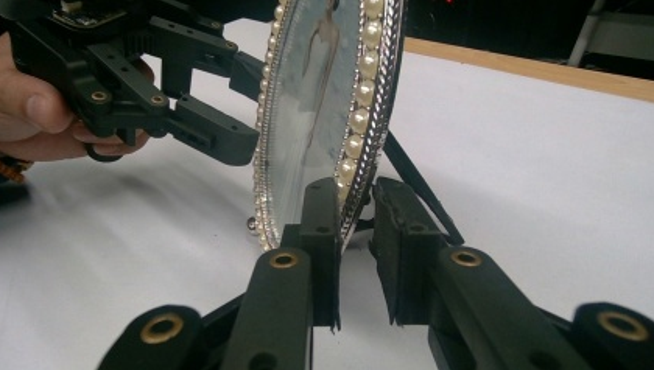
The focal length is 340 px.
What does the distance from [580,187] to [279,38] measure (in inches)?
8.74

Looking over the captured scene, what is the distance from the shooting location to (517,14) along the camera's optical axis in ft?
5.073

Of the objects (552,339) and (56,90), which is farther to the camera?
(56,90)

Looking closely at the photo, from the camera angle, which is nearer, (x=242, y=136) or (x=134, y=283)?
(x=242, y=136)

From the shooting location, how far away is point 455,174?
0.252 meters

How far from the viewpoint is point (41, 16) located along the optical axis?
15.7 centimetres

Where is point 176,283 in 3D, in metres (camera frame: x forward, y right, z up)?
(0.199, -0.088, -0.058)

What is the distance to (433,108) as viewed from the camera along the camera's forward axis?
325 mm

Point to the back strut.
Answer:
(421, 188)

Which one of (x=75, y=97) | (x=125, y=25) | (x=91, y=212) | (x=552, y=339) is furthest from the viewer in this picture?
(x=91, y=212)

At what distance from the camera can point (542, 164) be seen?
253mm

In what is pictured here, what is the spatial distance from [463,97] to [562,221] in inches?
6.60

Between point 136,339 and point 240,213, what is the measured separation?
0.625 feet

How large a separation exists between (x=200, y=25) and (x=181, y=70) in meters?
0.030

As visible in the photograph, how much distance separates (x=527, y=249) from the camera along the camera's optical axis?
198 mm

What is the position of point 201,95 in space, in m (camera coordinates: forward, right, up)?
(0.382, -0.142, 0.102)

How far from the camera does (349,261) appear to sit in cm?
20.2

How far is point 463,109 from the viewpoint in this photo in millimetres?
319
